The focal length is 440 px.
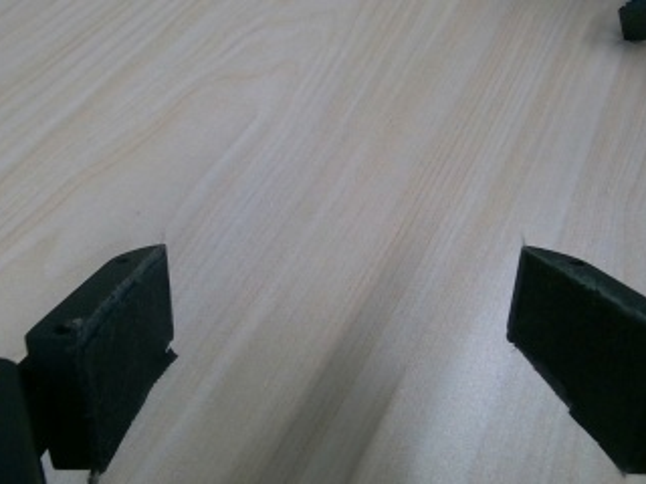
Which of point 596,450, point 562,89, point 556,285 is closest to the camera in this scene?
point 556,285

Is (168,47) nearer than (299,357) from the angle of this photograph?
No

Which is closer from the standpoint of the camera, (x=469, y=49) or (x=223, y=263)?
(x=223, y=263)

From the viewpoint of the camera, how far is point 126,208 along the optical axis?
150 millimetres

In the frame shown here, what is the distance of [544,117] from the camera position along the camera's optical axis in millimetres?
190

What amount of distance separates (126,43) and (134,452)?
0.525 feet

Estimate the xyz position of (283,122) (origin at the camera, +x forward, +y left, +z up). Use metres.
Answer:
(0.173, 0.016, 0.048)

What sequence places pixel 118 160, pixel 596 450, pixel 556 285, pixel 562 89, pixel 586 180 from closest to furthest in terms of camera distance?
pixel 556 285 → pixel 596 450 → pixel 118 160 → pixel 586 180 → pixel 562 89

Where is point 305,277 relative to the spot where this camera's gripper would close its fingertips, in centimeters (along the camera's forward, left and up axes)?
(3.4, 1.1, -0.5)

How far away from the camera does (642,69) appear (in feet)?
0.689

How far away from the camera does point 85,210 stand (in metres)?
0.147

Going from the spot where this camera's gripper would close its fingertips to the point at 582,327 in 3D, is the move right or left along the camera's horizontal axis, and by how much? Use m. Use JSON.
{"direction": "right", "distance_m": 0.041}

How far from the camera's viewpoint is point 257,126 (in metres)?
0.171

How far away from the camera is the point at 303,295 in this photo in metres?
0.145

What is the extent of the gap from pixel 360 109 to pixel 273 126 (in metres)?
0.037

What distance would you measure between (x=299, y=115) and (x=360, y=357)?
0.097m

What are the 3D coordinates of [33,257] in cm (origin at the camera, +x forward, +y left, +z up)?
(13.9, 9.6, -0.5)

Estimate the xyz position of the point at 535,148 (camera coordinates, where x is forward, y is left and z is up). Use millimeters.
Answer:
(182, -87, 38)

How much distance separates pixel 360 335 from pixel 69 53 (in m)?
0.163

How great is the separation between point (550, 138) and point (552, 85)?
0.101 feet

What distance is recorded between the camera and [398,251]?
15.6cm

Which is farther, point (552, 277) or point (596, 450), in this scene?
point (596, 450)

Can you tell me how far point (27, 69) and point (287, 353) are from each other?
0.155 m

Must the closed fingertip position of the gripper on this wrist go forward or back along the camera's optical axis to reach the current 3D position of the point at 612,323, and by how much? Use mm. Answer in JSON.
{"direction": "back", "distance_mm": 40}

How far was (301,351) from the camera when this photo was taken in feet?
0.450

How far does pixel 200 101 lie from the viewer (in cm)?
17.3

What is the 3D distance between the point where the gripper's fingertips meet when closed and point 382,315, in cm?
4.0
